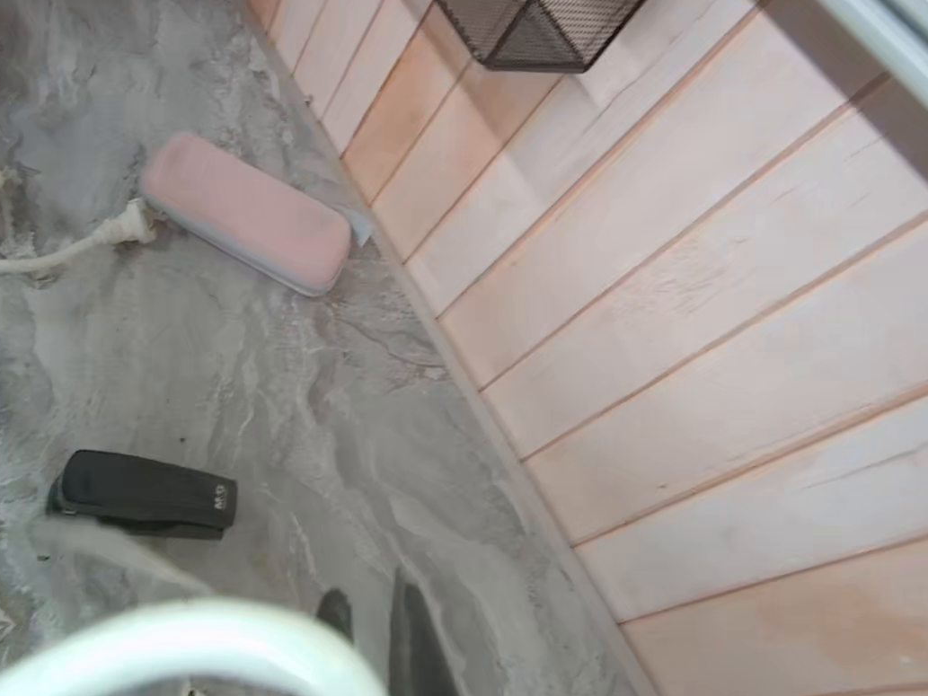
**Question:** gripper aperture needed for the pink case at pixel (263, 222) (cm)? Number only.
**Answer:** 7.0

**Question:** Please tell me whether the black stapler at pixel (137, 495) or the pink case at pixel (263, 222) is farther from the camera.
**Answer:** pink case

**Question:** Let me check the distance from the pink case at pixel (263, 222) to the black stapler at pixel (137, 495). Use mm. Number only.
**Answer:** 221

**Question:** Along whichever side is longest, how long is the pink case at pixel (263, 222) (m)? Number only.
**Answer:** 0.167

